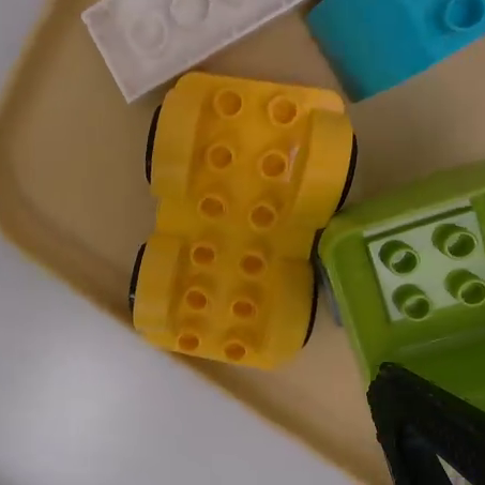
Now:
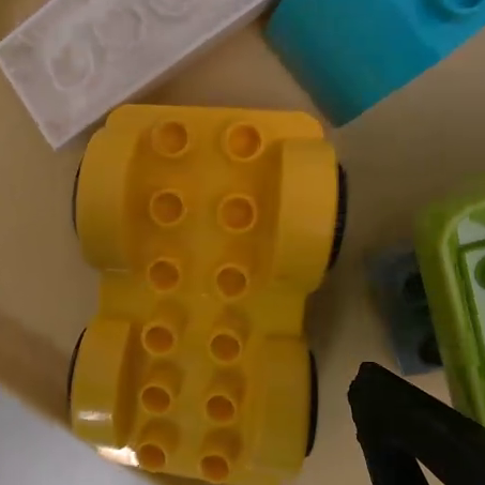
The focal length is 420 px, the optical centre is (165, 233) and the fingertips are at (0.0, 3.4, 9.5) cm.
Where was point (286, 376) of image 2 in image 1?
[294, 288]
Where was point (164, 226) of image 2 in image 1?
[216, 171]
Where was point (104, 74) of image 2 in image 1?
[174, 44]
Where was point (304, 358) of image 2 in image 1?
[309, 277]
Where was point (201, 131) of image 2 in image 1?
[252, 99]
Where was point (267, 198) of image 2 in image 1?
[296, 156]
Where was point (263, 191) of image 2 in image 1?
[294, 150]
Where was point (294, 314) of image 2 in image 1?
[306, 244]
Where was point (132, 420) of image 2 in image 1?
[177, 314]
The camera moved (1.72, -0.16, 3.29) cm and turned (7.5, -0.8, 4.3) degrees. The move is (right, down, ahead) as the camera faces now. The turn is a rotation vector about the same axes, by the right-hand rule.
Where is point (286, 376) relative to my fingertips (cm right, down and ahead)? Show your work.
Same point in image 1: (294, 288)
Lens distortion: small
Corrected for the turn = (294, 288) rotated by (-7.5, 0.8, -4.3) degrees = (310, 335)
Disparity in y = 335 - 376 = -41 px
Pixels from centre = 335 - 233 = 102 px
Depth = (focal length * move down - pixels from centre * move ahead) / disparity = (420 * (-0.16) - 102 * 3.29) / (-41) = (-67.2 - 335.58) / (-41) = -402.78 / (-41) = 9.8 cm
Right of the camera = (x - centre x) * depth / focal length = (286 - 165) * 9.8 / 420 = 2.8 cm
Down from the camera = (y - centre y) * depth / focal length = (376 - 233) * 9.8 / 420 = 3.3 cm
From the fingertips = (right, down, depth) - fingertips = (2.8, 3.3, 9.8) - (0.0, 3.4, 9.5) = (2.8, -0.1, 0.3) cm
Between the fingers? maybe
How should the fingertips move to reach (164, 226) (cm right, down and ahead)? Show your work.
Same point in image 1: (216, 171)
Lens distortion: small
Corrected for the turn = (216, 171) rotated by (-7.5, 0.8, -4.3) degrees = (219, 222)
Disparity in x = 219 - 164 = 55 px
Pixels from centre = 219 - 165 = 54 px
Depth = (focal length * move right - pixels from centre * move ahead) / disparity = (420 * 1.72 - 54 * 3.29) / 55 = (722.4 - 177.66) / 55 = 544.74 / 55 = 9.9 cm
Right of the camera = (x - centre x) * depth / focal length = (164 - 165) * 9.9 / 420 = 0.0 cm
Down from the camera = (y - centre y) * depth / focal length = (226 - 233) * 9.9 / 420 = -0.2 cm
From the fingertips = (right, down, depth) - fingertips = (0.0, -0.2, 9.9) - (0.0, 3.4, 9.5) = (0.0, -3.6, 0.4) cm
Between the fingers? no
